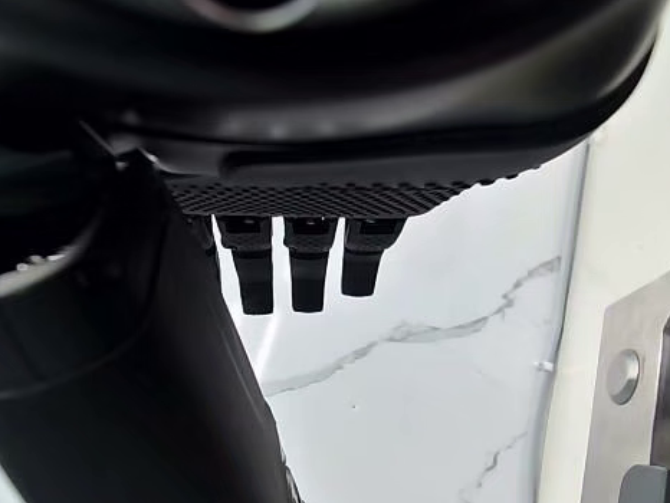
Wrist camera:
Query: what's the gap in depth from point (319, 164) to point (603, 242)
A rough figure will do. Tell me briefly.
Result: Depth-wise, point (603, 242) exceeds point (319, 164) by 13 inches.
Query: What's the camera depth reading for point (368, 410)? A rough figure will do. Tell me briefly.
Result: The distance from the camera to point (368, 410) is 15 inches.
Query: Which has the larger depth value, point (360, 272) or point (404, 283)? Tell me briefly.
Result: Of the two, point (360, 272) and point (404, 283), the farther is point (404, 283).
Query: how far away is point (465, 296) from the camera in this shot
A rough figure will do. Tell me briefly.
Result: The range from the camera to point (465, 296) is 16 inches.
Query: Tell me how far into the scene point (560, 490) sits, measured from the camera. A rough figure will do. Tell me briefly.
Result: In camera coordinates, point (560, 490) has a depth of 14 inches.
